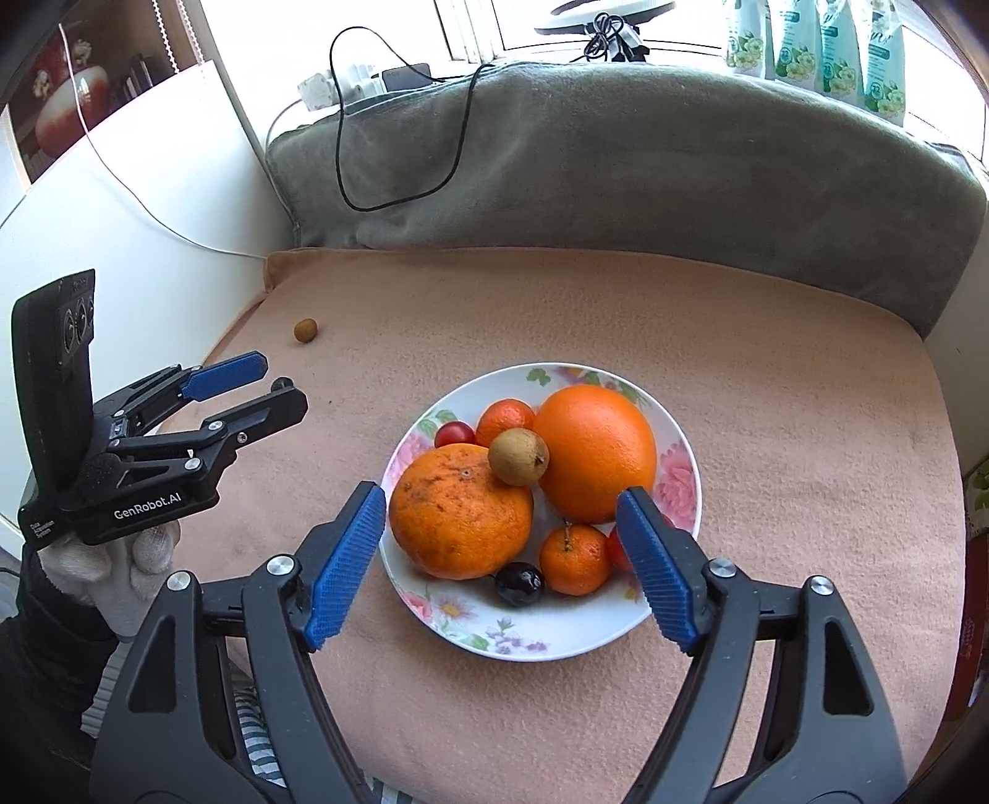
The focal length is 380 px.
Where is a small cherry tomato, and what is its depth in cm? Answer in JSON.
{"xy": [455, 431], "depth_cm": 22.6}
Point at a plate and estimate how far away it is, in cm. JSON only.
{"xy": [465, 612], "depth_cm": 16.8}
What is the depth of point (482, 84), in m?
0.252
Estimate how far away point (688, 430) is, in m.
0.226
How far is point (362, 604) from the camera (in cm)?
19.8
